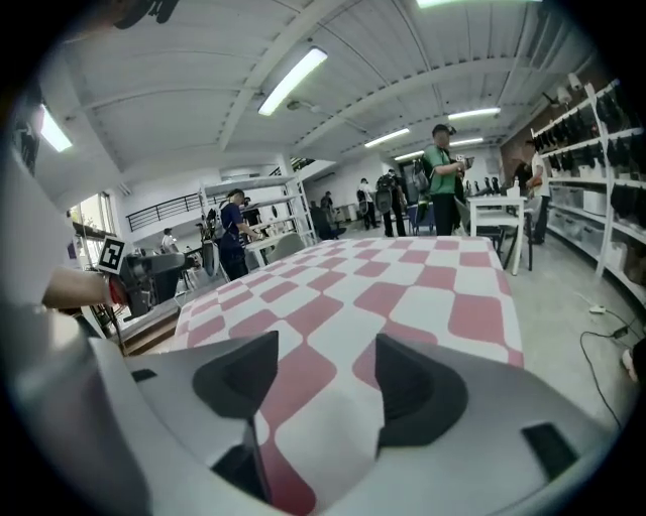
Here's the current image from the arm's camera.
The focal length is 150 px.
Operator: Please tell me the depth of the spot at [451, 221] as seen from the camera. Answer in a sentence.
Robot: The camera sees the spot at [451, 221] at a depth of 1.51 meters.
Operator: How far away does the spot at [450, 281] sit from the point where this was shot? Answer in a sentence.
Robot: Seen from the camera, the spot at [450, 281] lies at a depth of 0.22 meters.
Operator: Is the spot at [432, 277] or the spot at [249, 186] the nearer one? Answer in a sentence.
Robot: When the spot at [432, 277] and the spot at [249, 186] are compared by distance to the camera, the closer is the spot at [432, 277].
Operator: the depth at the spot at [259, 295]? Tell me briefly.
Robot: The spot at [259, 295] sits 0.35 meters from the camera.
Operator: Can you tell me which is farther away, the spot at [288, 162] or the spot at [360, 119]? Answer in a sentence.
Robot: Checking the spot at [288, 162] against the spot at [360, 119], the farther from the camera turns out to be the spot at [288, 162].
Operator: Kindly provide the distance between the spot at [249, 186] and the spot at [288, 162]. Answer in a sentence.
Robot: The spot at [249, 186] and the spot at [288, 162] are 1.31 meters apart.
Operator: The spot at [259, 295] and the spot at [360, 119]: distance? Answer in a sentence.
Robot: The distance separating the spot at [259, 295] and the spot at [360, 119] is roughly 4.13 meters.
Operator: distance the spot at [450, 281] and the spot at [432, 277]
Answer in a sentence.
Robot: The straight-line distance between the spot at [450, 281] and the spot at [432, 277] is 0.04 meters.
